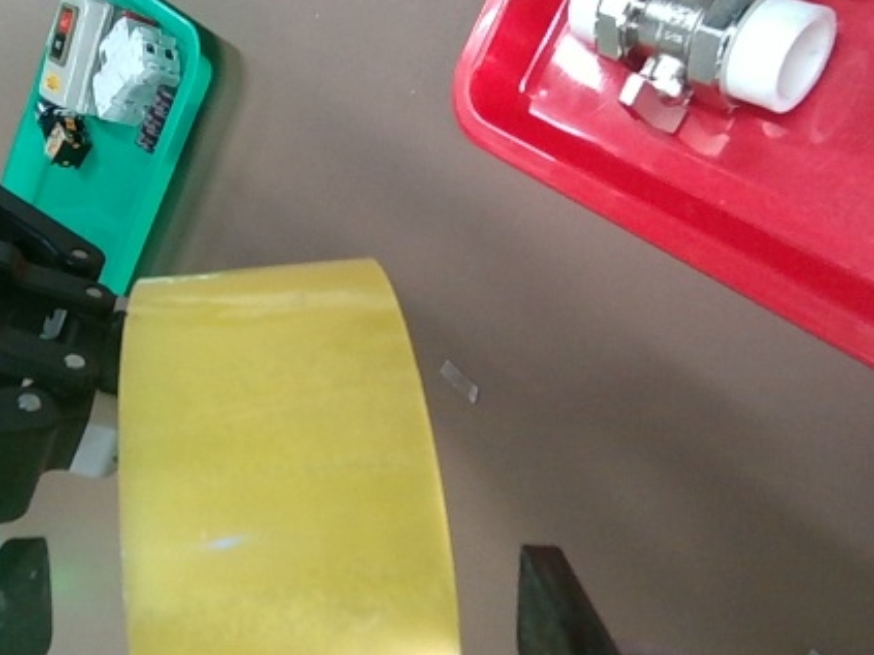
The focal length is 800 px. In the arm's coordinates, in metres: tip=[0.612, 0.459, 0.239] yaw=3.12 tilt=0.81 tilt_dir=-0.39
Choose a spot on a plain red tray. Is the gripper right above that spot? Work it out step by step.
Plain red tray: at (844, 211)
Spot straight below the gripper: (727, 467)
Offset right in the picture ≈ 0.054 m
Offset up in the picture ≈ 0.102 m
Picture right, in the arm's axes = (cos(yaw), sin(yaw)) = (cos(3.12), sin(3.12)) = (-1.000, 0.022)
Picture up, in the arm's axes = (-sin(yaw), cos(yaw)) = (-0.022, -1.000)
Move = offset right × picture right + offset up × picture up = 0.054 × (-1.000, 0.022) + 0.102 × (-0.022, -1.000) = (-0.056, -0.101) m
New position = tip + move = (0.612, 0.459) + (-0.056, -0.101) = (0.556, 0.358) m
Length of the move = √((-0.056)² + (-0.101)²) = 0.115 m
Lined up (within 0.02 m)? 0.115 ≥ 0.02, so no
